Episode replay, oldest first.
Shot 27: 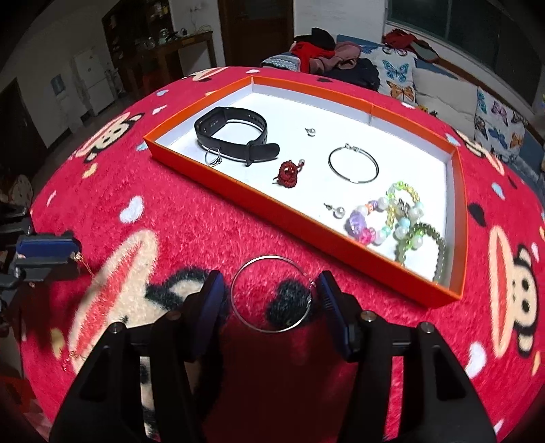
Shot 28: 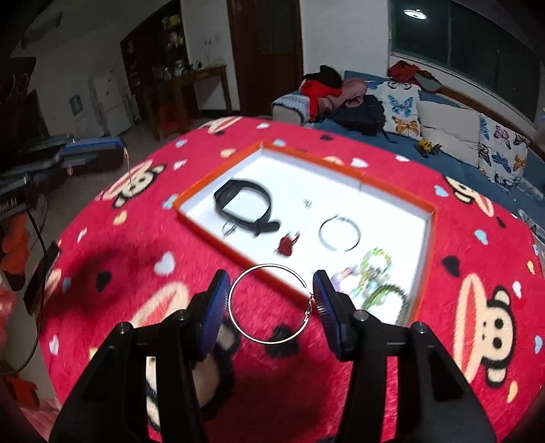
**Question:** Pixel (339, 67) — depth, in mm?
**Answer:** 1394 mm

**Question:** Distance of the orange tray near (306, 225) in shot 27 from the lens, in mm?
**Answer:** 114 mm

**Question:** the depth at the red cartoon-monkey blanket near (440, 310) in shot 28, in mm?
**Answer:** 151 mm

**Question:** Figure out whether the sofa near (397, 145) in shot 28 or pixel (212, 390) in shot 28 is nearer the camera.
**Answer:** pixel (212, 390) in shot 28

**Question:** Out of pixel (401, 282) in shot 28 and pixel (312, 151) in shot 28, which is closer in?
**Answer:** pixel (401, 282) in shot 28

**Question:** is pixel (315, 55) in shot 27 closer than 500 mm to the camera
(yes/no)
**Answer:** no

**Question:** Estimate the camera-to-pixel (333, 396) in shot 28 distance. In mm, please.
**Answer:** 119 mm

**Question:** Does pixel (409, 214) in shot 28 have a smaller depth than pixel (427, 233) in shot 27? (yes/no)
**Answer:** no

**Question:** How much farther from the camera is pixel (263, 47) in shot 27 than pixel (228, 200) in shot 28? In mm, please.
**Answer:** 1298 mm

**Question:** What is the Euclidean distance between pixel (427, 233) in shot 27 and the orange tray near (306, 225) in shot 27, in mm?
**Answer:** 101 mm

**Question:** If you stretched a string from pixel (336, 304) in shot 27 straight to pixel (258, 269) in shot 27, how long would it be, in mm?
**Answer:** 54 mm

